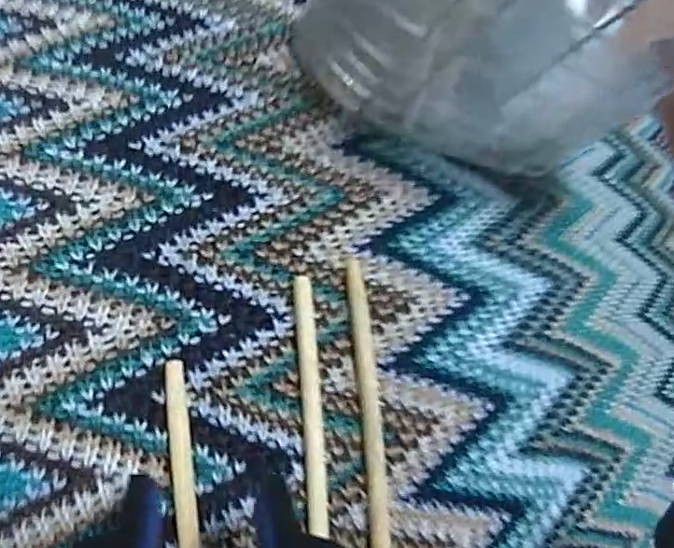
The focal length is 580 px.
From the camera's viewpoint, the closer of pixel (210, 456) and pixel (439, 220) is pixel (210, 456).
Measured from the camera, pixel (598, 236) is 28.4 centimetres away.
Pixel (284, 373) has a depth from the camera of 17.0 centimetres.
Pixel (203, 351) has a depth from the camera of 16.0 centimetres.
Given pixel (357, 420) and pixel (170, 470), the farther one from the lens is pixel (357, 420).
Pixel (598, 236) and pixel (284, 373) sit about 20.1 centimetres from each other.
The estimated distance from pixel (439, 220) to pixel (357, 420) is 9.1 centimetres.
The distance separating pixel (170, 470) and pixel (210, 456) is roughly 1.2 centimetres.
